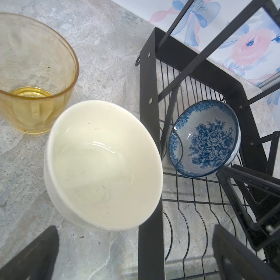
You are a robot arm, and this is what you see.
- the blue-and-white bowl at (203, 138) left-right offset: Right: 12.6 cm.
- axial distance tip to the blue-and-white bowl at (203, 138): 19.4 cm.
